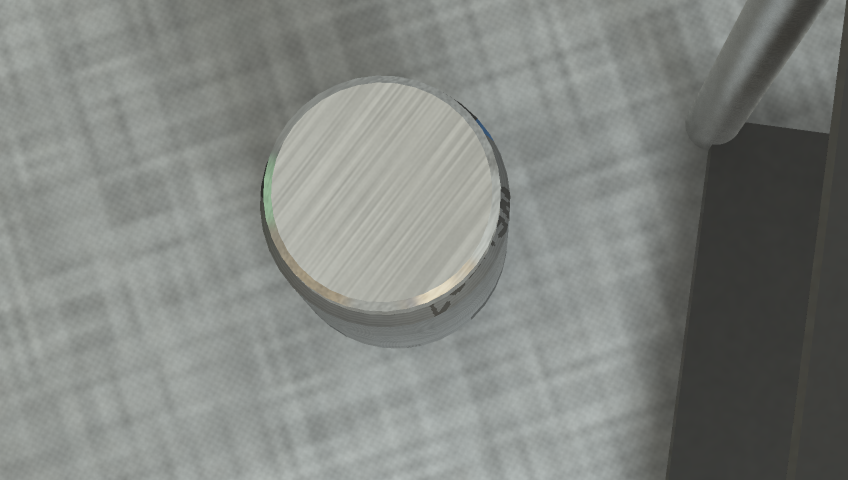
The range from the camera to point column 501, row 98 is 68.6 centimetres.
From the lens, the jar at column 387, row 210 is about 57.4 centimetres away.
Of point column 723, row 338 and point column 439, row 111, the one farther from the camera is point column 723, row 338.
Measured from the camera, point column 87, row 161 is 68.7 centimetres away.
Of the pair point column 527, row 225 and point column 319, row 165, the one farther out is point column 527, row 225.
